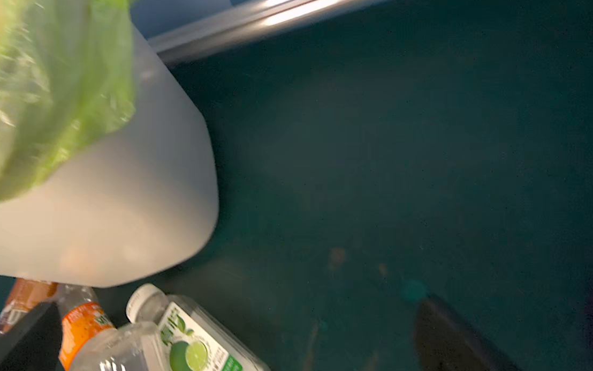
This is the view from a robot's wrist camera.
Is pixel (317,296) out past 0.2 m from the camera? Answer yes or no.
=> yes
